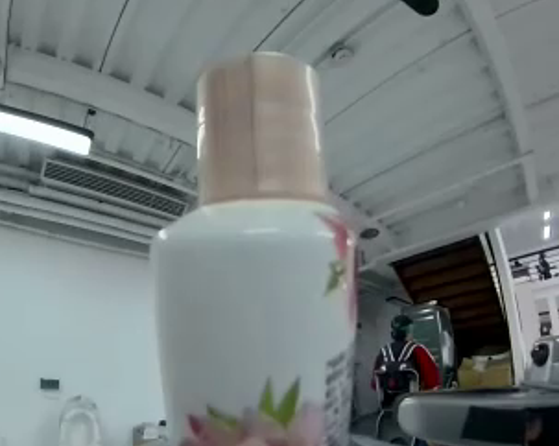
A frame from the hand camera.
Operator: Between the surface at (107, 316) and the bottle seen at (255, 369), what's the distance?
(A) 195 centimetres (B) 309 centimetres
Robot: (B)
Operator: how much behind the bottle seen at (255, 369) is the surface at (107, 316)
(A) 487 centimetres (B) 240 centimetres
Robot: (B)
Operator: Q: distance between the surface at (67, 271) and the surface at (19, 306)?
(A) 58 centimetres (B) 34 centimetres (C) 19 centimetres
Robot: (A)
